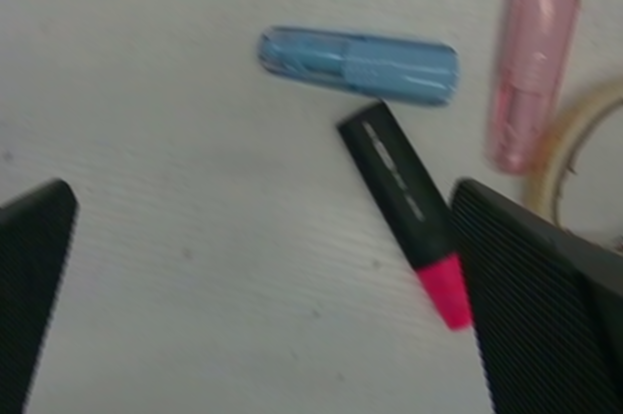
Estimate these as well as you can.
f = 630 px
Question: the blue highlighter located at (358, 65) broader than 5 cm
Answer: no

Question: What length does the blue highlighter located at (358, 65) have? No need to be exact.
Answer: roughly 9 cm

